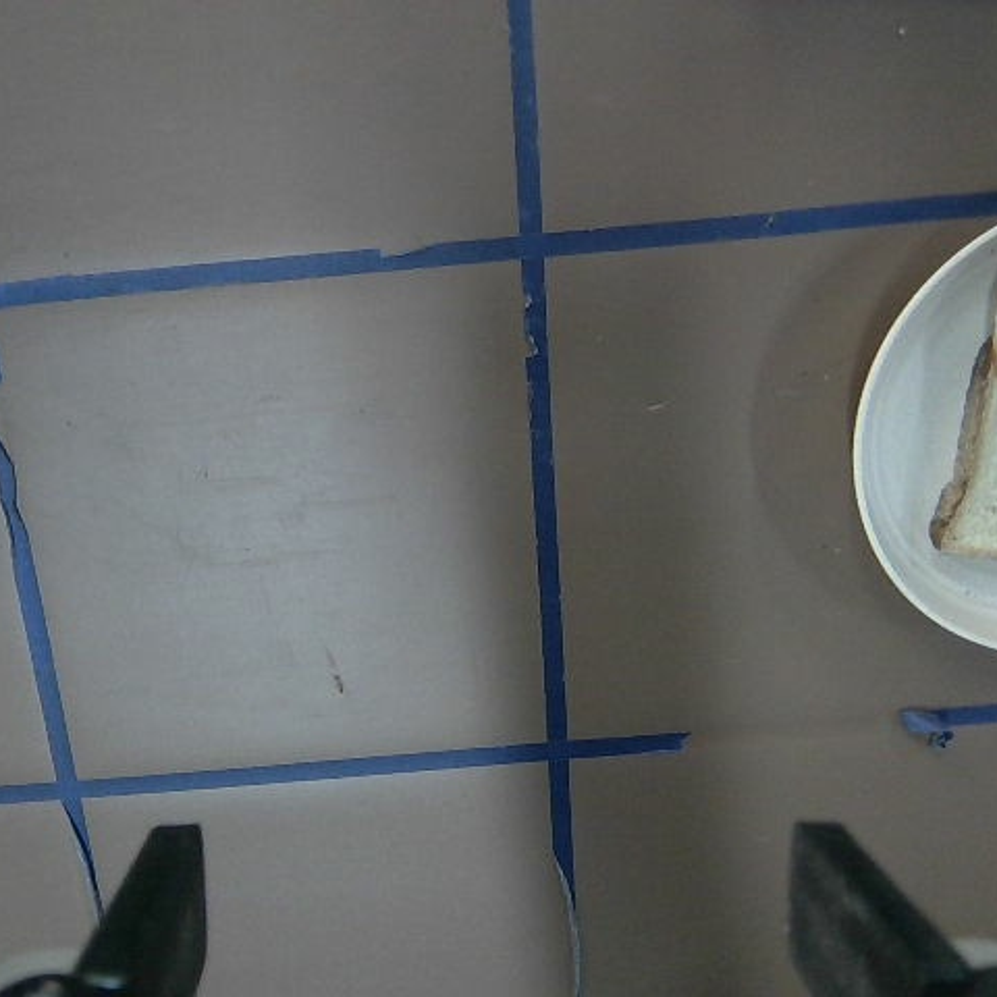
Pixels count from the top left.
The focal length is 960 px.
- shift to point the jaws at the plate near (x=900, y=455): 20cm right / 5cm up
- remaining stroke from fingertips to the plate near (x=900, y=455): 27cm
